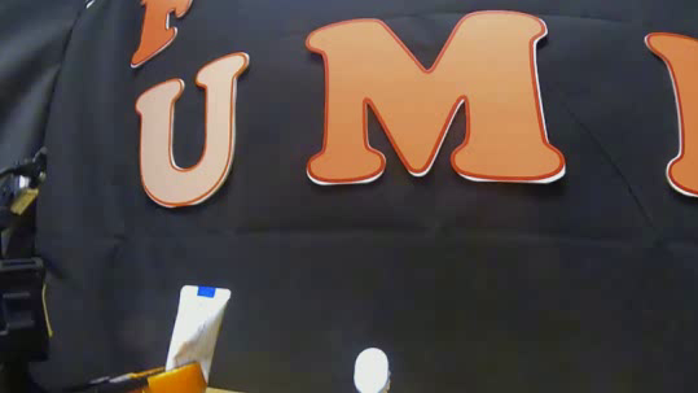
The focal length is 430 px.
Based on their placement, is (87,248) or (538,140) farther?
(87,248)

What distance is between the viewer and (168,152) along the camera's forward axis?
800mm

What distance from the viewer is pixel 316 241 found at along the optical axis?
654 millimetres

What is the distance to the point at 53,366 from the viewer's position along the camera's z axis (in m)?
0.634

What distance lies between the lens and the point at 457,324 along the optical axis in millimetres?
555

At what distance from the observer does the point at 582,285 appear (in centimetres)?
49.0

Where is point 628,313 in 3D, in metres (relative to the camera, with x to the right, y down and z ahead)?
(0.387, 0.151, 0.458)

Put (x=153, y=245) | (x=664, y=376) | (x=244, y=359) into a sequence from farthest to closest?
(x=153, y=245) > (x=244, y=359) > (x=664, y=376)

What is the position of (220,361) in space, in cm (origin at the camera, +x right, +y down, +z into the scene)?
(-25.5, 34.9, 72.1)

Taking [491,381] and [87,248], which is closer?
[491,381]

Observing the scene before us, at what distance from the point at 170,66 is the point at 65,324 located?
0.664 m

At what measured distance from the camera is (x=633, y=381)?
1.442ft

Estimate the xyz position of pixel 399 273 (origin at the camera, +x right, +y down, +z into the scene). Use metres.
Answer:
(0.074, 0.126, 0.597)

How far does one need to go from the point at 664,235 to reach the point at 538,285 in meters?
0.207

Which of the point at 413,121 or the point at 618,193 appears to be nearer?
the point at 618,193

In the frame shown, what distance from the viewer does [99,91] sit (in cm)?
87.5

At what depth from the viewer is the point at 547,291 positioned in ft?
1.672

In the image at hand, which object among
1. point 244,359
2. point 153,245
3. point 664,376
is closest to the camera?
point 664,376

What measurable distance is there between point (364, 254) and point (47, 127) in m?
0.950

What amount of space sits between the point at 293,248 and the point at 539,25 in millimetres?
564

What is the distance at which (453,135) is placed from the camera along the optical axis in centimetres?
57.5

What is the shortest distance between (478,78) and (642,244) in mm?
342

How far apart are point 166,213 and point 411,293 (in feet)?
1.710
